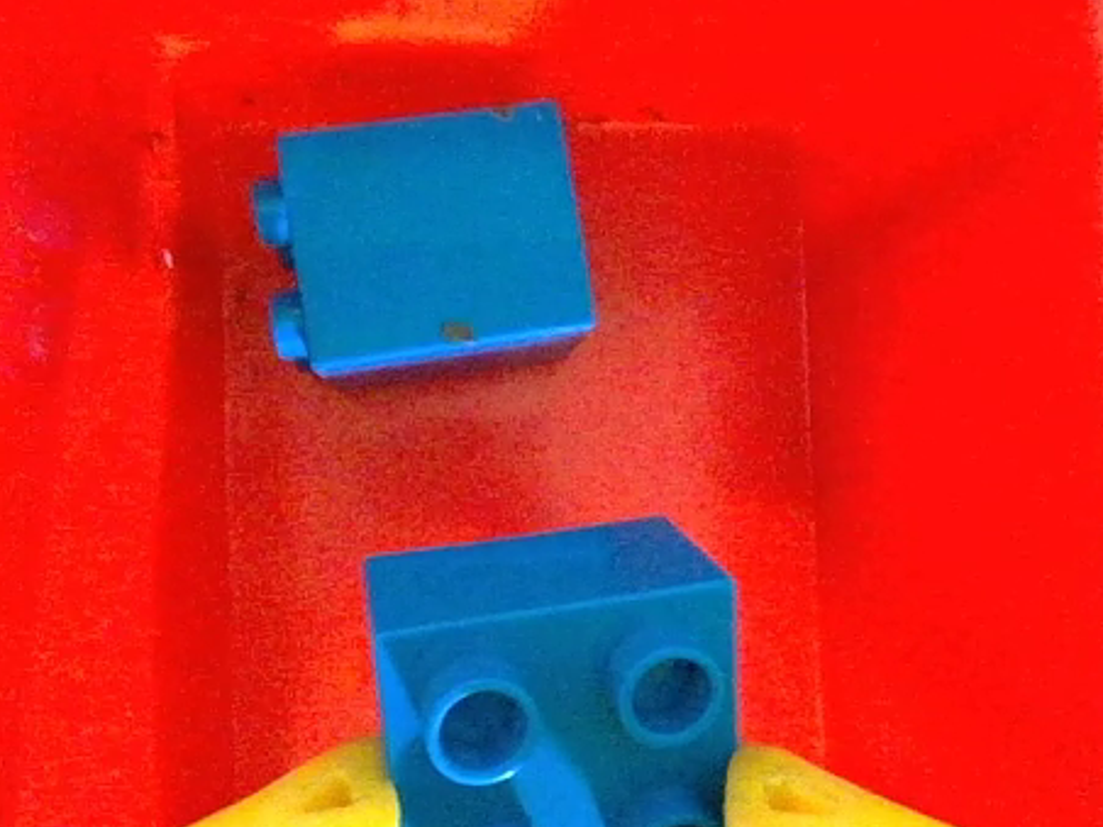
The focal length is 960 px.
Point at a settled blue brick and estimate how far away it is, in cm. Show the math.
Position in the image: (430, 245)
Endpoints: (287, 259), (582, 219)
Size in the image = √((582 − 287)² + (259 − 219)²) = 298 px
True size ≈ 3.9 cm
Distance = focal length × true size ÷ size in the image = 960 × 3.9 ÷ 298 = 12.6 cm
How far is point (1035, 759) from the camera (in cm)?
10.4
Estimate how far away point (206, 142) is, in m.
0.145
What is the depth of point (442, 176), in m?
0.127
